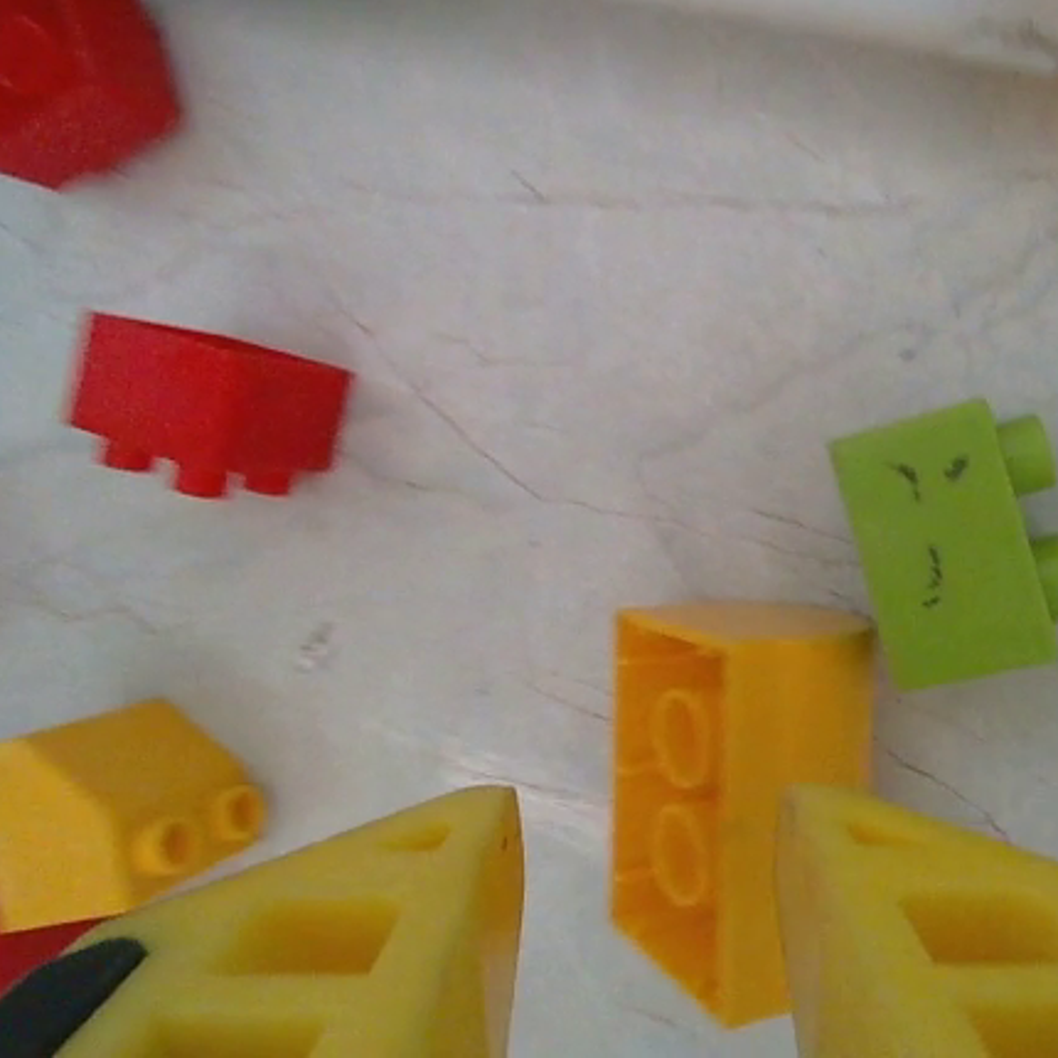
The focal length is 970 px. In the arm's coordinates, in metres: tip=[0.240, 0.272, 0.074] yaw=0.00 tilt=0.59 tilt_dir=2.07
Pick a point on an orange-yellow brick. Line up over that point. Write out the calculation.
Orange-yellow brick: pixel (744, 700)
Where the gripper would land: (713, 765)
Error right in the image ≈ 0.004 m
Error up in the image ≈ 0.008 m
Image right, in the arm's axes = (cos(yaw), sin(yaw)) = (cos(0.00), sin(0.00)) = (1.000, 0.000)
Image up, in the arm's axes = (-sin(yaw), cos(yaw)) = (0.000, 1.000)
Move = error right * image right + error up * image up = 0.004 * (1.000, 0.000) + 0.008 * (0.000, 1.000) = (0.004, 0.008) m
Goal = tip + move = (0.240, 0.272) + (0.004, 0.008) = (0.244, 0.280) m
Length of the move = sqrt(0.004^2 + 0.008^2) = 0.009 m
Already lined up (within 0.02 m)? 0.009 < 0.02, so yes
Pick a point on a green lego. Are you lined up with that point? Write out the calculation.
Green lego: pixel (968, 596)
Where the gripper would land: (713, 765)
Error right in the image ≈ 0.031 m
Error up in the image ≈ 0.021 m
Image right, in the arm's axes = (cos(yaw), sin(yaw)) = (cos(0.00), sin(0.00)) = (1.000, 0.000)
Image up, in the arm's axes = (-sin(yaw), cos(yaw)) = (0.000, 1.000)
Move = error right * image right + error up * image up = 0.031 * (1.000, 0.000) + 0.021 * (0.000, 1.000) = (0.031, 0.021) m
Goal = tip + move = (0.240, 0.272) + (0.031, 0.021) = (0.271, 0.293) m
Length of the move = sqrt(0.031^2 + 0.021^2) = 0.037 m
Lined up (within 0.02 m)? 0.037 >= 0.02, so no
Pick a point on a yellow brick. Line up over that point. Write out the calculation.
Yellow brick: pixel (114, 805)
Where the gripper would land: (713, 765)
Error right in the image ≈ -0.102 m
Error up in the image ≈ -0.015 m
Image right, in the arm's axes = (cos(yaw), sin(yaw)) = (cos(0.00), sin(0.00)) = (1.000, 0.000)
Image up, in the arm's axes = (-sin(yaw), cos(yaw)) = (0.000, 1.000)
Move = error right * image right + error up * image up = -0.102 * (1.000, 0.000) + (-0.015) * (0.000, 1.000) = (-0.102, -0.015) m
Goal = tip + move = (0.240, 0.272) + (-0.102, -0.015) = (0.138, 0.257) m
Length of the move = sqrt((-0.102)^2 + (-0.015)^2) = 0.103 m
Already lined up (within 0.02 m)? 0.103 >= 0.02, so no
